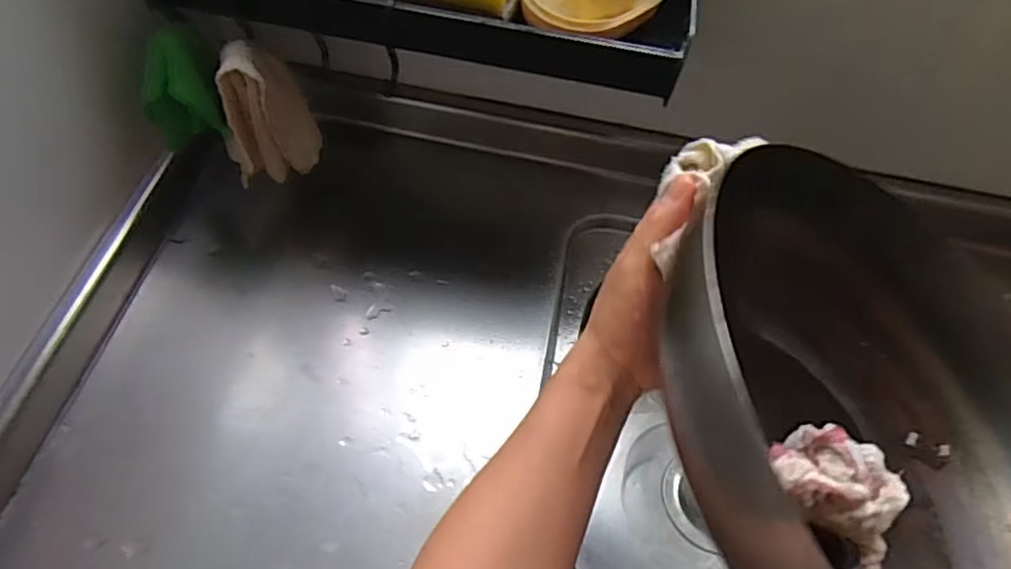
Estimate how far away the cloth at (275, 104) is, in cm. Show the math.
Edges: (223, 47), (285, 181)
Real size ≈ 12.7 cm
Size in the image = √((285 - 223)² + (181 - 47)²) = 148 px
Focal length ≈ 630 px
Depth = focal length × real size / size in the image = 630 × 12.7 / 148 = 54.1 cm
